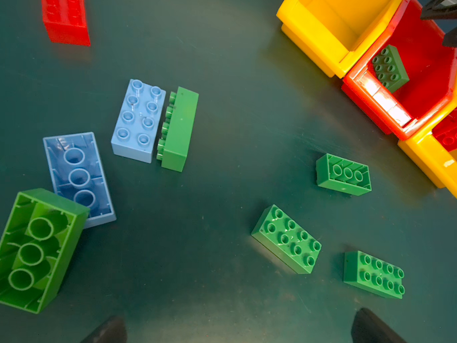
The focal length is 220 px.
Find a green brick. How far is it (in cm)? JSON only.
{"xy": [290, 242], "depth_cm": 21.4}
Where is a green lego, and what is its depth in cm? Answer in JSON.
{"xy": [370, 273], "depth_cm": 23.9}
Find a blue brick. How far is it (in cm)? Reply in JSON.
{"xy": [74, 160], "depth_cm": 17.0}
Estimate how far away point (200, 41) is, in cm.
26.8
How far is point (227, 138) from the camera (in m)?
0.24
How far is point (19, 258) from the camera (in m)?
0.13
